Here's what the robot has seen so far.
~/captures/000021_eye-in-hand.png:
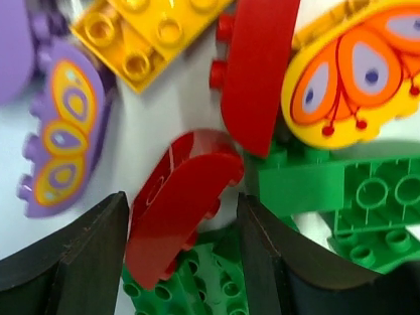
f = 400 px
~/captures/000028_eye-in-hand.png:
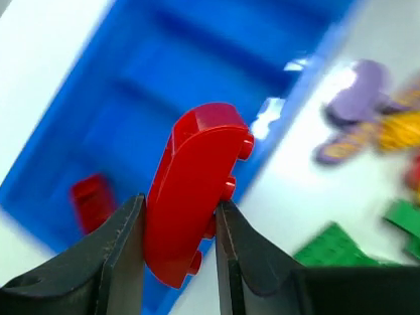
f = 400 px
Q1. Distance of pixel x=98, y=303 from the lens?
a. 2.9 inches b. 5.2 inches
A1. a. 2.9 inches

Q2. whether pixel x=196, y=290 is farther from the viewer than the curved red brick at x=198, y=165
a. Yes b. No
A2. a. Yes

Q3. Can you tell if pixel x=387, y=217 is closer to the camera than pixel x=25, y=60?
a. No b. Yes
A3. b. Yes

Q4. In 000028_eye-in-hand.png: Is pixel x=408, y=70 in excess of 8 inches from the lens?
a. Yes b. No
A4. a. Yes

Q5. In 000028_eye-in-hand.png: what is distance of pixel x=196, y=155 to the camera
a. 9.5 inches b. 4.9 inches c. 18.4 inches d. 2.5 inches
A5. b. 4.9 inches

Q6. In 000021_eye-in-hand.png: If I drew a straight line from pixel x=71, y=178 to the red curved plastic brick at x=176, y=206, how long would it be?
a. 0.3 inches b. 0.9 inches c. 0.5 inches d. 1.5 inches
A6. d. 1.5 inches

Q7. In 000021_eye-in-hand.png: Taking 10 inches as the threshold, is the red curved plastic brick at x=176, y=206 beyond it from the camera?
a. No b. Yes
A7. a. No

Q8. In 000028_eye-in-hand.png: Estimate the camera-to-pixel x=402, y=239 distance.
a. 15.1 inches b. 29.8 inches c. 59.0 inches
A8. a. 15.1 inches

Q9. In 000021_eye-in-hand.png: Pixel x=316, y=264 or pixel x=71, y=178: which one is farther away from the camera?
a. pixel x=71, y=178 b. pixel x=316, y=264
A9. a. pixel x=71, y=178

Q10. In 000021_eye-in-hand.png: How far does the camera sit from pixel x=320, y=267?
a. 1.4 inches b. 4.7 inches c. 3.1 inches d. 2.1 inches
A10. c. 3.1 inches

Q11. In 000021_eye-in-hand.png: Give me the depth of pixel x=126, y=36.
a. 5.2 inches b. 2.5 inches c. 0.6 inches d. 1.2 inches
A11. a. 5.2 inches

